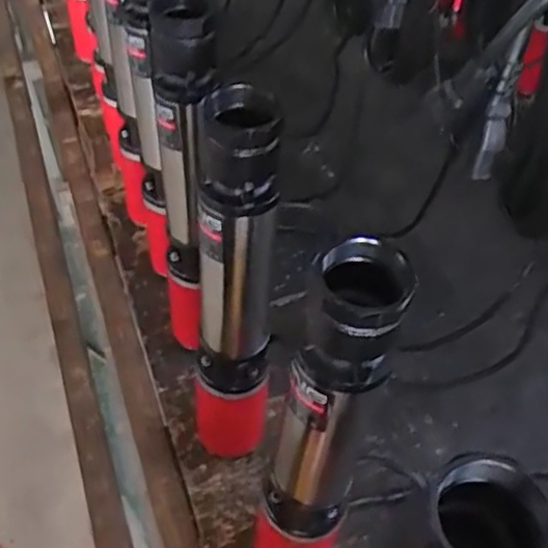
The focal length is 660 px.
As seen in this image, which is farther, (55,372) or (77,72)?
(55,372)

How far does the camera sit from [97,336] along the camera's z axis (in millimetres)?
1775

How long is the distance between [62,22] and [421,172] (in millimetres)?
836

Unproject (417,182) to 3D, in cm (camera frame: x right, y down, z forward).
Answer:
(21.8, -13.9, 101.3)

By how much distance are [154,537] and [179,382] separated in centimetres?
75.3

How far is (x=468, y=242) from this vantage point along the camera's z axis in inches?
40.07

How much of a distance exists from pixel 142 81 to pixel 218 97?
257mm

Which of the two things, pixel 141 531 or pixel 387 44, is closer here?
pixel 387 44

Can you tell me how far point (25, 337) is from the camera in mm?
1770

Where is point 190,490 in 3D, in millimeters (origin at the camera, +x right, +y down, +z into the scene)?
(-92, 237, 722)

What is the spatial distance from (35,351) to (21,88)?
80.0 cm

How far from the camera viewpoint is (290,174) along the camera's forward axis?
3.688 ft

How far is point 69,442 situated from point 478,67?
1612mm

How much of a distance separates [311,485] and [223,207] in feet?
0.76

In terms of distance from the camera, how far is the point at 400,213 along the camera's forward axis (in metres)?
1.06

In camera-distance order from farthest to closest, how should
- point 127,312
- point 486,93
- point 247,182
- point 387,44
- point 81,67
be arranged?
point 81,67, point 127,312, point 387,44, point 247,182, point 486,93

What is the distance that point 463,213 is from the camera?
3.269 feet

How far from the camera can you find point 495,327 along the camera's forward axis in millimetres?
797

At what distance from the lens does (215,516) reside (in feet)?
2.31

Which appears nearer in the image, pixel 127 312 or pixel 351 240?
pixel 351 240

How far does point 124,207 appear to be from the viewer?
977 millimetres

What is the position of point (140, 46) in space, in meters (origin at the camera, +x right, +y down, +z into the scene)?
(-0.134, -0.229, 0.669)

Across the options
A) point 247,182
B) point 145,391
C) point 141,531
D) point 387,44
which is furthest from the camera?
point 141,531
